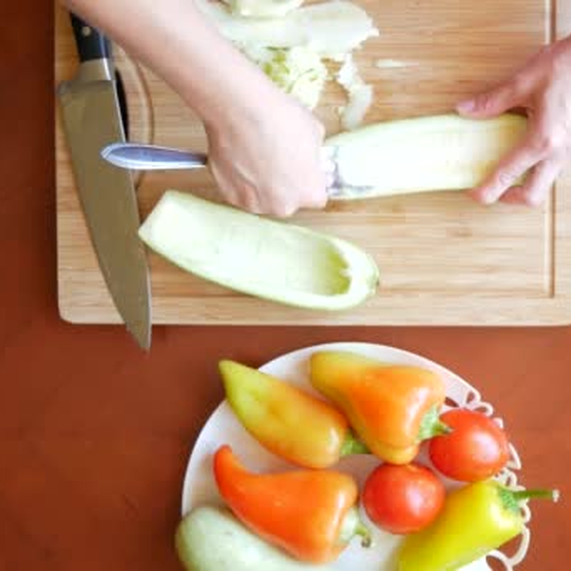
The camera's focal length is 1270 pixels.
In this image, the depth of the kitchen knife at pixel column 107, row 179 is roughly 92.9 cm.
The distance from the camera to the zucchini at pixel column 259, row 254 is 92.4 cm.
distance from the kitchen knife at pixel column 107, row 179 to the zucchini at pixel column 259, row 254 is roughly 12.5 cm
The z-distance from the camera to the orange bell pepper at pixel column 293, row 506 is 90.9 cm.
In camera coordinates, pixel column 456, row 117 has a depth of 92.3 cm.
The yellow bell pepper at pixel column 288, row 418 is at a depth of 91.9 cm.
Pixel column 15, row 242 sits 96.5 cm from the camera.
